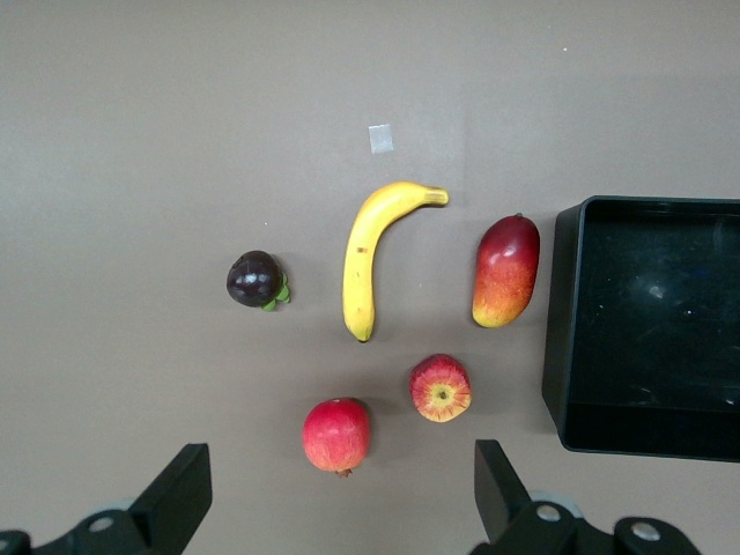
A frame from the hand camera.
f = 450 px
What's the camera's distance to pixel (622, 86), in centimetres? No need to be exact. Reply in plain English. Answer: Pixel (622, 86) has a depth from the camera of 47 centimetres.
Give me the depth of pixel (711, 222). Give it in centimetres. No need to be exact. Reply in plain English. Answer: The distance between the lens and pixel (711, 222) is 48 centimetres.
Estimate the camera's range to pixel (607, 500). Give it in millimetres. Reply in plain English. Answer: Seen from the camera, pixel (607, 500) lies at a depth of 527 millimetres.
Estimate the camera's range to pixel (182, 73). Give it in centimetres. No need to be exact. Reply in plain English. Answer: Along the camera's viewing axis, pixel (182, 73) is 50 centimetres out.
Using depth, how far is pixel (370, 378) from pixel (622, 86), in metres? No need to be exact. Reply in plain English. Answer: In the real scene, pixel (370, 378) and pixel (622, 86) are separated by 0.42 metres, point to point.
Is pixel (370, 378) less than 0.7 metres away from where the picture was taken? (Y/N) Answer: Y
